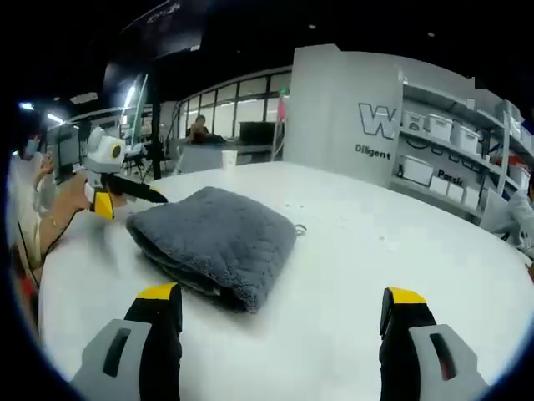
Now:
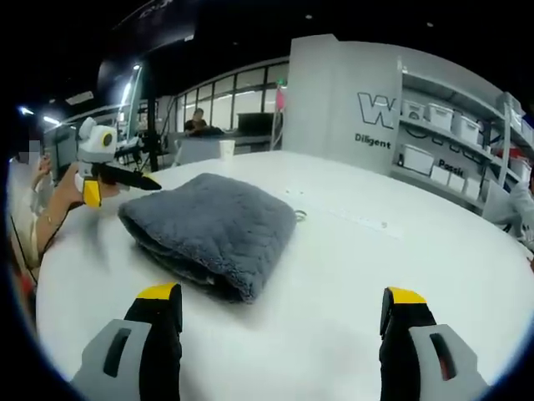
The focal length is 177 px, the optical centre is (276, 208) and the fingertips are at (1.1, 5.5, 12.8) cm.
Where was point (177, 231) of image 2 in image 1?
[187, 246]
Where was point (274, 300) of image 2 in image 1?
[275, 311]
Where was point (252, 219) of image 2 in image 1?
[256, 235]
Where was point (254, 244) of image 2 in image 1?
[258, 259]
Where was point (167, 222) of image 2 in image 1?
[176, 237]
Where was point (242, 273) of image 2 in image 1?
[247, 286]
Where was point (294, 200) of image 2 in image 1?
[294, 215]
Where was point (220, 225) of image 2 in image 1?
[226, 241]
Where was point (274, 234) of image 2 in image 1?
[276, 249]
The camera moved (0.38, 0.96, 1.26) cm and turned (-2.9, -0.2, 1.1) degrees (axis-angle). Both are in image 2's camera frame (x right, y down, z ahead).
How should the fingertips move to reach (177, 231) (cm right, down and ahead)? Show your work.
Same point in image 1: (187, 246)
Lens distortion: too large to triangulate
Depth by eye ≈ 14.5 cm
Right of the camera ≈ -9.2 cm
Down from the camera ≈ 2.2 cm
From the fingertips = (right, down, depth) − fingertips = (-9.2, 2.2, 14.5) − (1.1, 5.5, 12.8) = (-10.3, -3.3, 1.7) cm
Is that point where the fingertips would close? no
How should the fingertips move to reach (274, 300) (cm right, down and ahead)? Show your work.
Same point in image 1: (275, 311)
Lens distortion: too large to triangulate
Depth by eye ≈ 15.5 cm
Right of the camera ≈ -0.2 cm
Down from the camera ≈ 8.9 cm
From the fingertips = (right, down, depth) − fingertips = (-0.2, 8.9, 15.5) − (1.1, 5.5, 12.8) = (-1.3, 3.4, 2.7) cm
Is that point where the fingertips would close? no
